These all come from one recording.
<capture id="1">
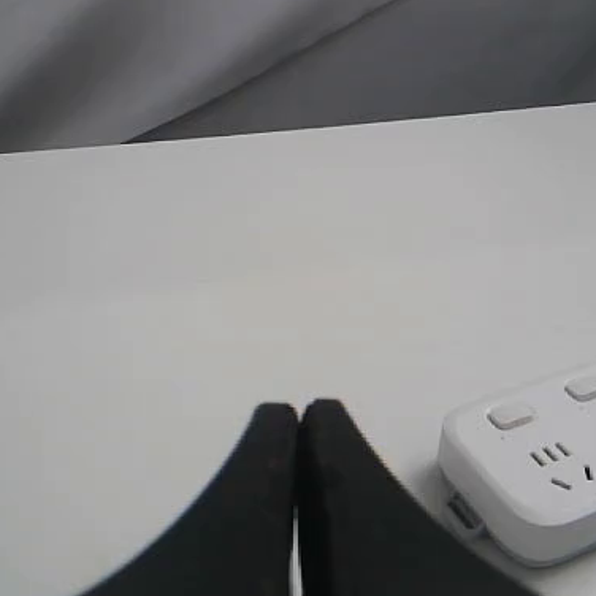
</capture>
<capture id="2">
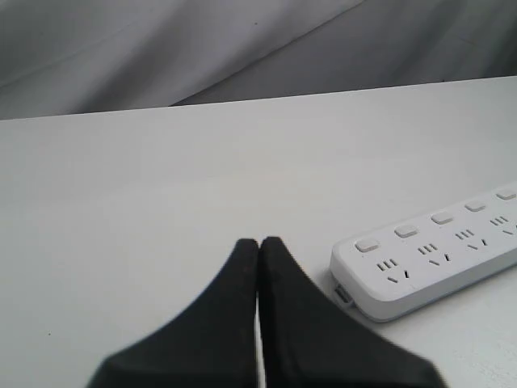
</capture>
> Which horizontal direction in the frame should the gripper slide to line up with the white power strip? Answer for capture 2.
right
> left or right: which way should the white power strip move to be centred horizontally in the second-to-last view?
left
